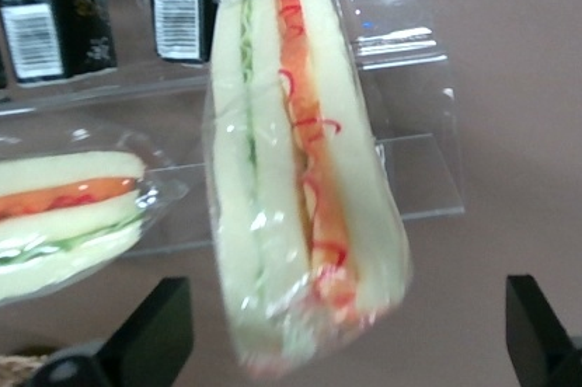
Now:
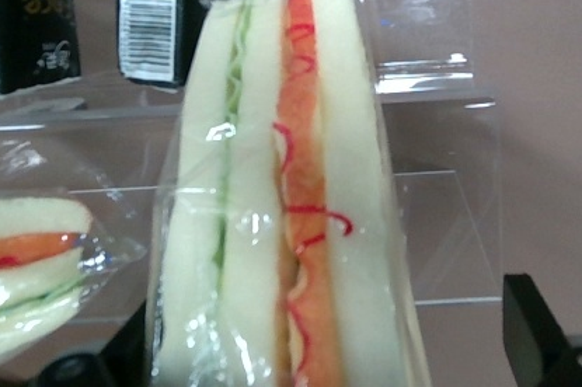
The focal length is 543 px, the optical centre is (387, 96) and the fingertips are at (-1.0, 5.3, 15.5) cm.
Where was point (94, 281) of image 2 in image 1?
[150, 214]
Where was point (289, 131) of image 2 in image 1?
[290, 73]
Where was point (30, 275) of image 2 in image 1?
[103, 209]
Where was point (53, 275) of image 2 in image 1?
[120, 209]
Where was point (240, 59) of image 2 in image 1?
[248, 34]
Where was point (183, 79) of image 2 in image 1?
[206, 54]
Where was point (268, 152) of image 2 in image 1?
[277, 91]
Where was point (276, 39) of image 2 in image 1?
[273, 18]
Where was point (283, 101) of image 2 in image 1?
[284, 54]
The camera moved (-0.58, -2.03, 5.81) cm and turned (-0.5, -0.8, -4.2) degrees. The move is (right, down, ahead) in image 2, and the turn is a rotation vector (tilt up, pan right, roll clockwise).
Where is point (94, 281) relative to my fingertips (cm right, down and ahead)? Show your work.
Same point in image 1: (150, 214)
Lens distortion: small
With the camera's turn undone = (150, 214) rotated by (0.5, 0.8, 4.2) degrees = (152, 191)
Disparity in y = 191 - 281 = -90 px
Pixels from centre = 191 - 96 = 95 px
Depth = (focal length * move down - pixels from centre * move ahead) / disparity = (543 * (-2.03) - 95 * 5.81) / (-90) = (-1102.29 - 551.95) / (-90) = -1654.24 / (-90) = 18.4 cm
Right of the camera = (x - centre x) * depth / focal length = (94 - 387) * 18.4 / 543 = -9.9 cm
Down from the camera = (y - centre y) * depth / focal length = (281 - 96) * 18.4 / 543 = 6.3 cm
From the fingertips = (right, down, depth) - fingertips = (-9.9, 6.3, 18.4) - (-1.0, 5.3, 15.5) = (-8.9, 1.0, 2.9) cm
Is that point where the fingertips would close? no
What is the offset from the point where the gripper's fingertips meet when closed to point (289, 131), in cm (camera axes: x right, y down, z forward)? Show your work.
Same point in image 1: (290, 73)
Lens distortion: small
With the camera's turn undone = (290, 73) rotated by (0.5, 0.8, 4.2) degrees = (300, 62)
Disparity in y = 62 - 131 = -69 px
Pixels from centre = 62 - 96 = -34 px
Depth = (focal length * move down - pixels from centre * move ahead) / disparity = (543 * (-2.03) - (-34) * 5.81) / (-69) = (-1102.29 - (-197.54)) / (-69) = -904.75 / (-69) = 13.1 cm
Right of the camera = (x - centre x) * depth / focal length = (289 - 387) * 13.1 / 543 = -2.4 cm
Down from the camera = (y - centre y) * depth / focal length = (131 - 96) * 13.1 / 543 = 0.8 cm
From the fingertips = (right, down, depth) - fingertips = (-2.4, 0.8, 13.1) - (-1.0, 5.3, 15.5) = (-1.4, -4.5, -2.4) cm
Is that point where the fingertips would close? no
